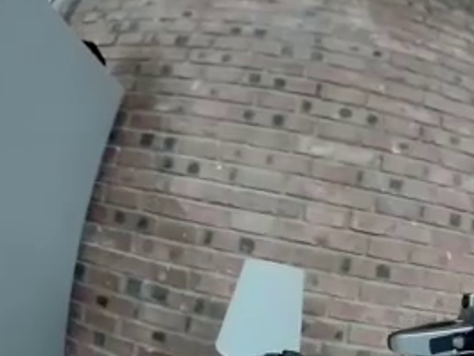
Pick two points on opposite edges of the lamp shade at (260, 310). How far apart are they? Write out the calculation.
True size ≈ 13.4 cm
Opposite edges: (227, 308), (303, 314)
Apparent size = √((303 − 227)² + (314 − 308)²) = 76 px
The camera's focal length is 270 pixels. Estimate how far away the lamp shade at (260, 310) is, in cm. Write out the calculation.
Distance from the camera = focal length × true size / apparent size = 270 × 13.4 / 76 = 47.6 cm
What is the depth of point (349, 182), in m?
0.700
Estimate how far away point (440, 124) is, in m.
0.712
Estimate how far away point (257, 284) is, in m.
0.458
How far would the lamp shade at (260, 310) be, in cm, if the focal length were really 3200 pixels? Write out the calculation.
Distance from the camera = focal length × true size / apparent size = 3200 × 13.4 / 76 = 564.2 cm
